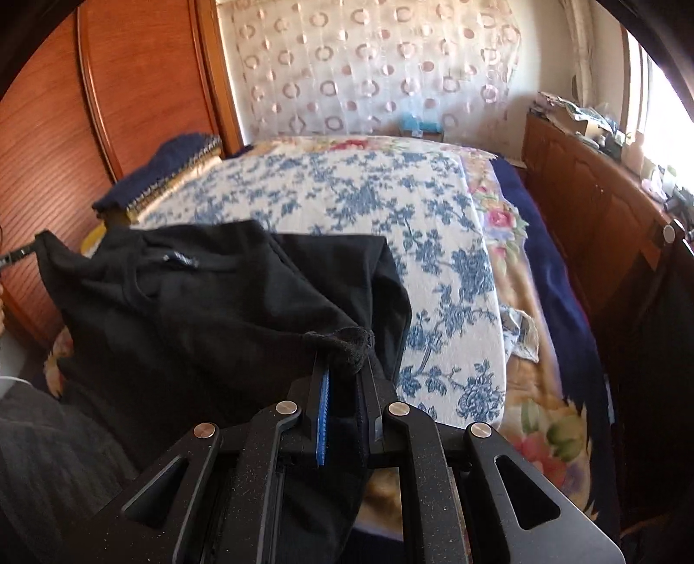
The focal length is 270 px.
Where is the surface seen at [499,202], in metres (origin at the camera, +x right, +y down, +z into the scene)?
(0.577, -0.307, 0.807)

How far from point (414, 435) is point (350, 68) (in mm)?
2258

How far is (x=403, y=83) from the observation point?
60.99 inches

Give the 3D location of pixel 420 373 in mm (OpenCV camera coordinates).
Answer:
(54, 57, 167)

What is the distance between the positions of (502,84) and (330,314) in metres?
2.222

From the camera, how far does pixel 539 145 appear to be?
50.69 inches

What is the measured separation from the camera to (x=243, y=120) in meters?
2.026

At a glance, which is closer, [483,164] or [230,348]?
[230,348]

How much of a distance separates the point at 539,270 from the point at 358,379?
2.268 ft

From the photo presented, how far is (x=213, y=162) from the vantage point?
1.750 feet

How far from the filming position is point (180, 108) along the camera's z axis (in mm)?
917

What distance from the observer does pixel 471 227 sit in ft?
0.884

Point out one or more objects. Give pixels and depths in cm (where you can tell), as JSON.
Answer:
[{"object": "shirt", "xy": [195, 299], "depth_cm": 19.9}, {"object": "blue-flowered bedspread", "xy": [347, 195], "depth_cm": 34.4}, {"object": "wooden cabinet", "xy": [594, 195]}]

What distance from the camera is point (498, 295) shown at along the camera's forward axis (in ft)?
1.697

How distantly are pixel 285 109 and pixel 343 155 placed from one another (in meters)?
1.985

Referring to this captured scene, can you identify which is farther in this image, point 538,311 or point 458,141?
point 458,141

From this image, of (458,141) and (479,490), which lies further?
(458,141)

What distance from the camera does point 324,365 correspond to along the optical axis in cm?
9.4
